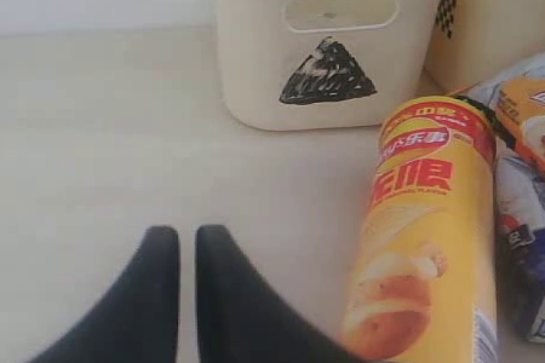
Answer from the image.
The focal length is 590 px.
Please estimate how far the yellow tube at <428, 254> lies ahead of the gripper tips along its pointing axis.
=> 0.13 meters
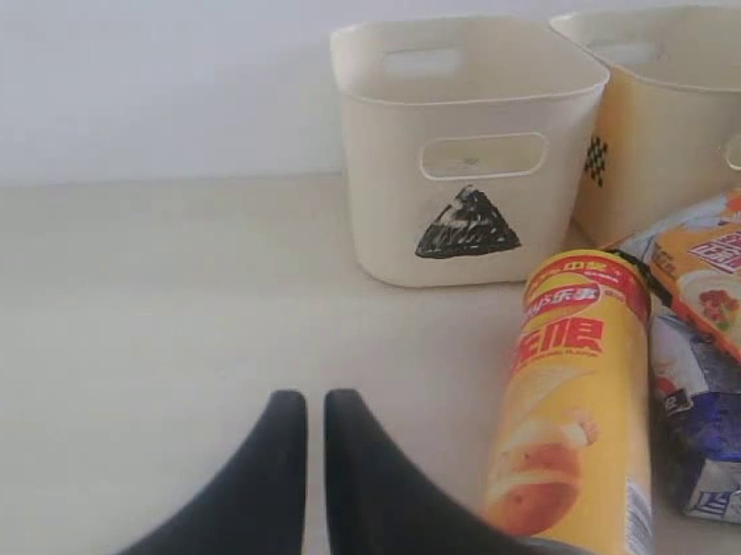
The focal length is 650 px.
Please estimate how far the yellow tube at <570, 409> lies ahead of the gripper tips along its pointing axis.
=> 0.14 meters
